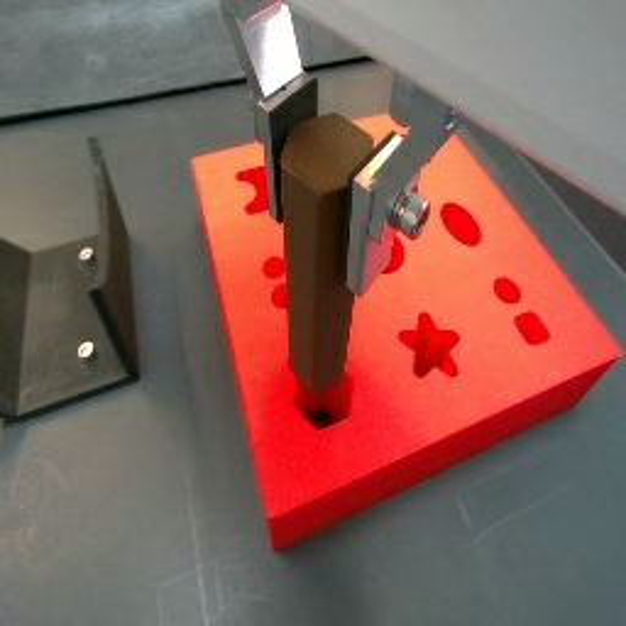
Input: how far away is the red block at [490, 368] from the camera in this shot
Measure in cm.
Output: approximately 22 centimeters
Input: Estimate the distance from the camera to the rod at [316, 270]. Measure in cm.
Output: approximately 14 centimeters
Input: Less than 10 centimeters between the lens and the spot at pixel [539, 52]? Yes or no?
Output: yes
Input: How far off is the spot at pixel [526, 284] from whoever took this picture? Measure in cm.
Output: approximately 26 centimeters
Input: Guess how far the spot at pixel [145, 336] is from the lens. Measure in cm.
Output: approximately 29 centimeters
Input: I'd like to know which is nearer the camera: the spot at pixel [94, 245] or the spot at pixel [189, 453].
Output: the spot at pixel [189, 453]
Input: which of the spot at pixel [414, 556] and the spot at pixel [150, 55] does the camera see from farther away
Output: the spot at pixel [150, 55]
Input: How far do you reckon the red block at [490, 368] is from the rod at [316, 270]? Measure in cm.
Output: approximately 14 centimeters
